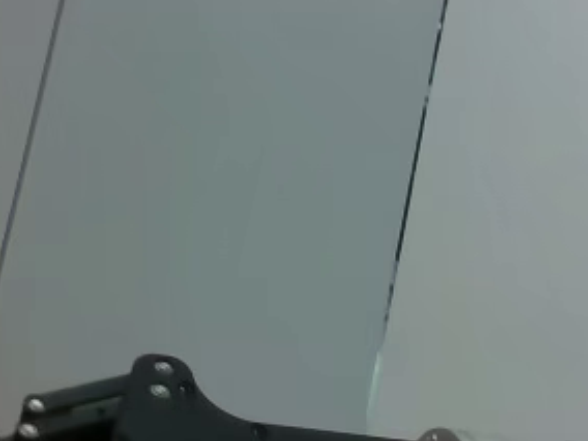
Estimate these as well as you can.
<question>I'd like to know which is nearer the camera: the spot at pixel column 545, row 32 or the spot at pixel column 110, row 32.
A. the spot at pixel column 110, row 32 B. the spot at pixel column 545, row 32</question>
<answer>A</answer>
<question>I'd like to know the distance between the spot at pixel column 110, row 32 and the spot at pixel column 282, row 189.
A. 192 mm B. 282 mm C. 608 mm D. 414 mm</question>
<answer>A</answer>
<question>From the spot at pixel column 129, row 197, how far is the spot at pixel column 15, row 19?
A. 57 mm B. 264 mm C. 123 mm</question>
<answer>C</answer>
